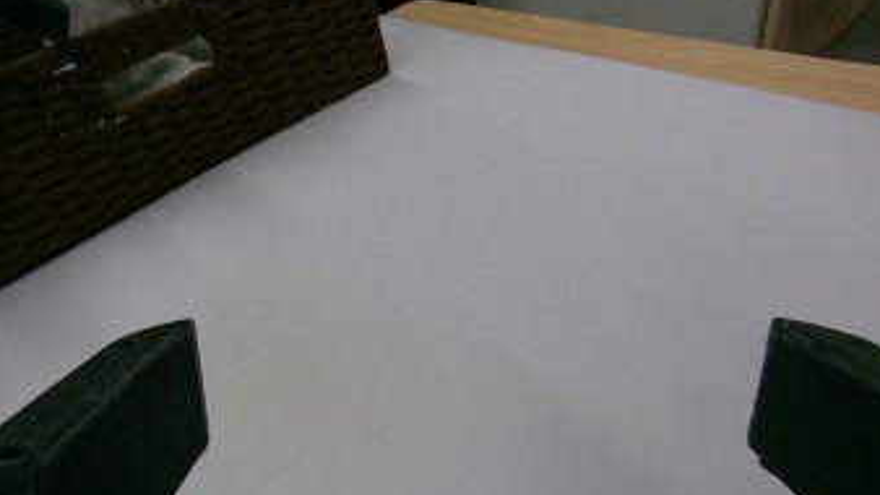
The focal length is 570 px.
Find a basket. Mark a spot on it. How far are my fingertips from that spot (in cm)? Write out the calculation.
Where the fingertips would meet: pixel (468, 332), depth ≈ 11.2 cm
Basket: pixel (134, 105), depth ≈ 39.8 cm
Ahead = object depth - fingertip depth = 39.8 - 11.2 = 28.6 cm
Right of the fingertips ≈ -21.4 cm
Down from the fingertips ≈ -14.3 cm
Distance = sqrt(ahead^2 + right^2 + down^2) = sqrt(28.6^2 + (-21.4)^2 + (-14.3)^2) = 38.5 cm
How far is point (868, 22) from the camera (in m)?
1.536
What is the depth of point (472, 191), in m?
0.360
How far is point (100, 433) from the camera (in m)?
0.065
